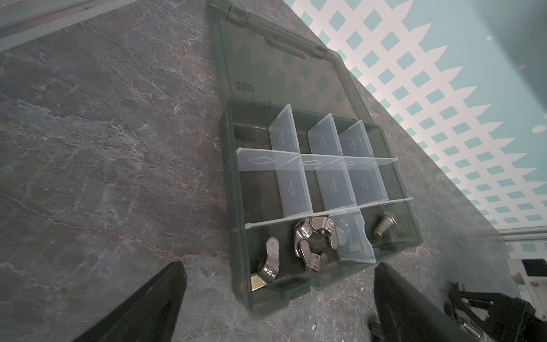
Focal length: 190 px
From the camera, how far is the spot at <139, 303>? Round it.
7 cm.

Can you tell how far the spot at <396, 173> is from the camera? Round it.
34 cm.

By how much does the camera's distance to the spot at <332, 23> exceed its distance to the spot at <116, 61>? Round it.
26 cm.

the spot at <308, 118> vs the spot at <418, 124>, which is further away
The spot at <418, 124>.

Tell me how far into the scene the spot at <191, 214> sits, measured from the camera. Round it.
19 cm.

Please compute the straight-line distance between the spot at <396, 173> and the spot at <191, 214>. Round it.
33 cm.

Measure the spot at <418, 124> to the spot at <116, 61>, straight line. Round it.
67 cm.

